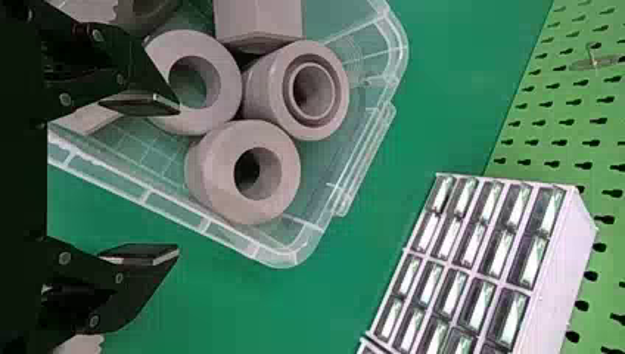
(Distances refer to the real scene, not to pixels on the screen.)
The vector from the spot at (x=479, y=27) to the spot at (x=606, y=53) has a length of 10.7 inches.
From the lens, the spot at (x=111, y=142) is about 12.3 inches away.
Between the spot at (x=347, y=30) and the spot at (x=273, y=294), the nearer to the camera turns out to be the spot at (x=347, y=30).
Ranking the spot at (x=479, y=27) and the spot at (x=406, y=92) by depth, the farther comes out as the spot at (x=479, y=27).
